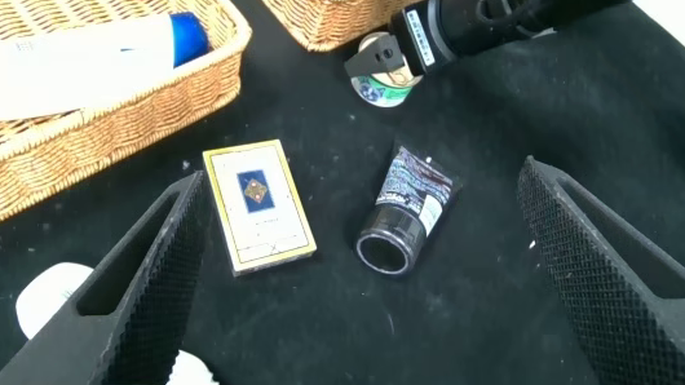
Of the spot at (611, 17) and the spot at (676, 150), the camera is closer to the spot at (676, 150).
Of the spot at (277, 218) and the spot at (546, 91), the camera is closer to the spot at (277, 218).
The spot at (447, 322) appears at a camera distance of 325 mm.
